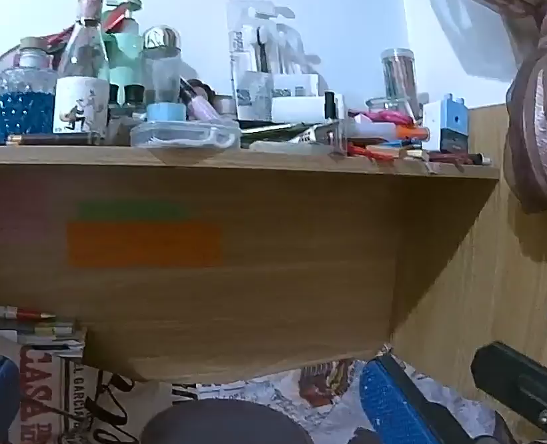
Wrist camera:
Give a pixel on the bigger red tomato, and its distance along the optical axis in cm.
I can't tell, because I don't see any bigger red tomato.
